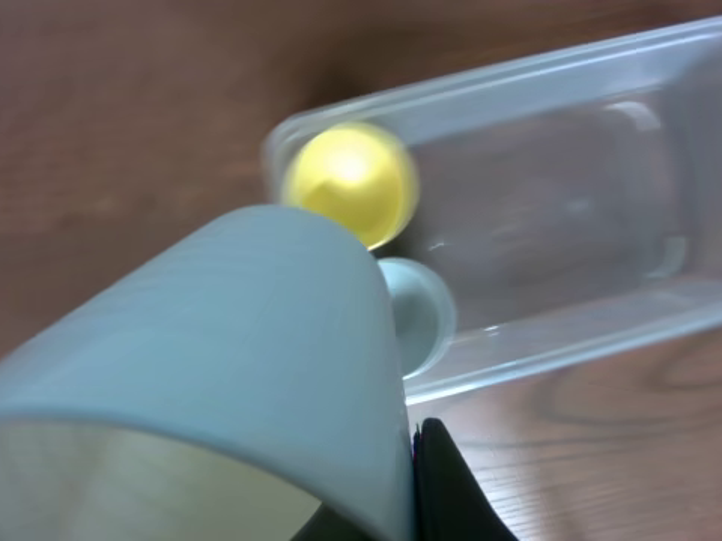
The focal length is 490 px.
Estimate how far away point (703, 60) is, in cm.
32.8
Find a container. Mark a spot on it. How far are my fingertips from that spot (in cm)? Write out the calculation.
Where the fingertips would meet: pixel (394, 444), depth ≈ 9.5 cm
Container: pixel (603, 227), depth ≈ 39.9 cm
Ahead = object depth - fingertip depth = 39.9 - 9.5 = 30.4 cm
Right of the fingertips ≈ 16.8 cm
Down from the fingertips ≈ -7.0 cm
Total distance = √(ahead² + right² + down²) = √(30.4² + 16.8² + (-7.0)²) = 35.4 cm
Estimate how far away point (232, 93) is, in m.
0.383
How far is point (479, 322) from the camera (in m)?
0.397
